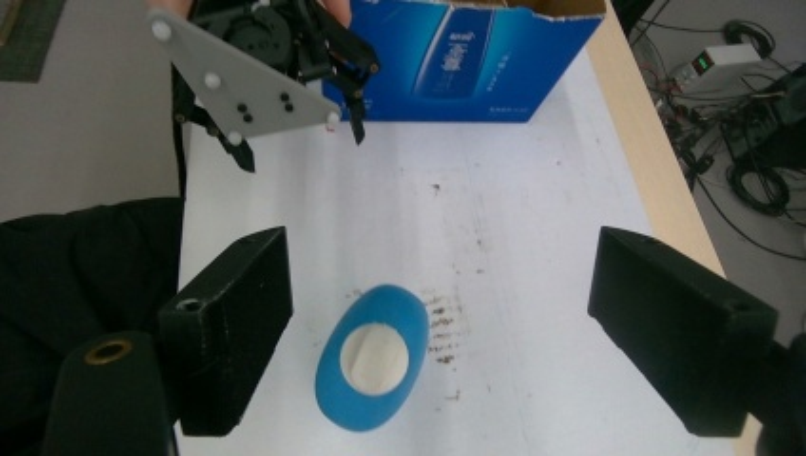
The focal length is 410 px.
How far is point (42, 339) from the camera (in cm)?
43.2
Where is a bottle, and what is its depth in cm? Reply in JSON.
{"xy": [371, 354], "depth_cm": 18.9}
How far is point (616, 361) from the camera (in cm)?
40.5
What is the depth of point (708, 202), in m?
1.274
